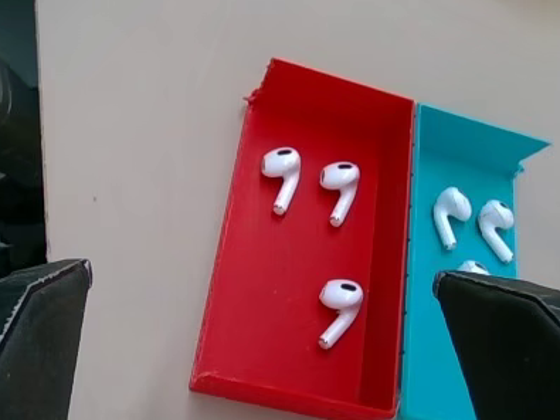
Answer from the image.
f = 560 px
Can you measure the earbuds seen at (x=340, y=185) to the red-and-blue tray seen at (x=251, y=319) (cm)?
8.0 cm
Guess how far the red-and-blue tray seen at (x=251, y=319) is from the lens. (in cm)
23.6 cm
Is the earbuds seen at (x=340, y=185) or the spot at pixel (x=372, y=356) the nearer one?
the spot at pixel (x=372, y=356)
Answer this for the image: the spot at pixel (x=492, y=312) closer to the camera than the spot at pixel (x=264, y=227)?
yes
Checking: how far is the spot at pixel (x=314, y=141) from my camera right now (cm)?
28.7 cm
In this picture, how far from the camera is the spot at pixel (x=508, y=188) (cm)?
31.5 cm
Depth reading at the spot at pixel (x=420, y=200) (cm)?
29.1 cm
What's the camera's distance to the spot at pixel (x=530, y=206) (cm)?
31.6 cm
